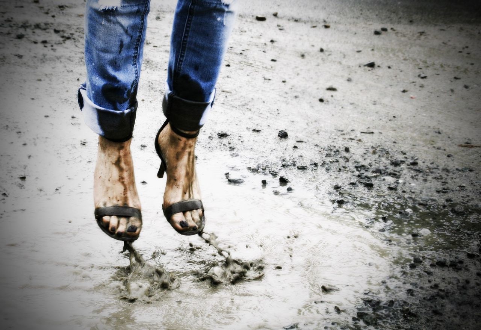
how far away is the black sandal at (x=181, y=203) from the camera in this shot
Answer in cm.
115.2 centimeters

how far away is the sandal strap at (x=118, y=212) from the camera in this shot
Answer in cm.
110.4 centimeters

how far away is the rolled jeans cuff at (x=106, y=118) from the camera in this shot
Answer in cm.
105.6 centimeters

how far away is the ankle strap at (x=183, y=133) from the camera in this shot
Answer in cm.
114.5 centimeters

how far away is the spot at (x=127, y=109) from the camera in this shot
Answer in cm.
106.9 centimeters

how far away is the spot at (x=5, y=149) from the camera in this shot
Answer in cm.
141.1 centimeters

